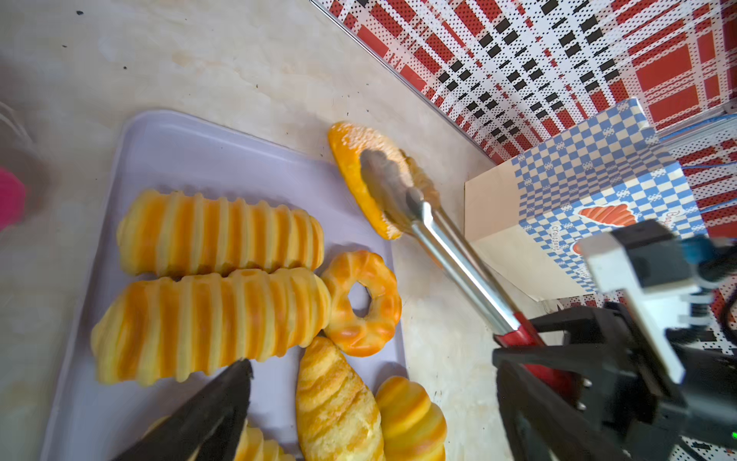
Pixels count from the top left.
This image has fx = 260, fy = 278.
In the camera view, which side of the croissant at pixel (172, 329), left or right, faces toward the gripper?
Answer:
right
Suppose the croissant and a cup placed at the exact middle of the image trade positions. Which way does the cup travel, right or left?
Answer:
left
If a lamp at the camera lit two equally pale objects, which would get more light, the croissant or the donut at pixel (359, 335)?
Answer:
the croissant
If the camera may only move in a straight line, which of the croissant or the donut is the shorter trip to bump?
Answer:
the croissant
